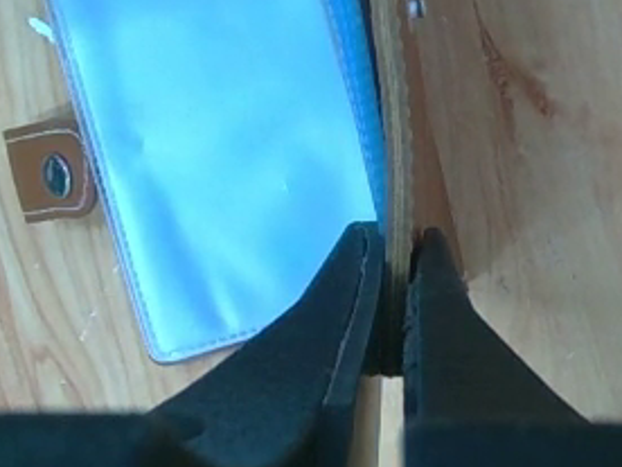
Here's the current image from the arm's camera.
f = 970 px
Report the depth value at the spot at pixel (x=573, y=325). Give it in metres.
=> 0.20
What's the camera's distance to the spot at pixel (x=445, y=289) in metres?
=> 0.11
Does the spot at pixel (x=424, y=23) fall at a range of less than 0.1 metres from the camera? (Y/N)
=> N
Measure the spot at pixel (x=307, y=37) to the spot at pixel (x=445, y=289), straight line. Give it in metres.
=> 0.10
Is it the spot at pixel (x=300, y=463) or the spot at pixel (x=361, y=190) that's farther from the camera?
=> spot at pixel (x=361, y=190)
Range to the spot at pixel (x=431, y=34) in metres?
=> 0.20
Taking depth into account, what's the distance between the spot at pixel (x=573, y=325) and the spot at pixel (x=431, y=34) in metres?
=> 0.07
Tell me how far into the scene the spot at pixel (x=307, y=37) sits, measured from the camera. Give it in metres.
=> 0.20
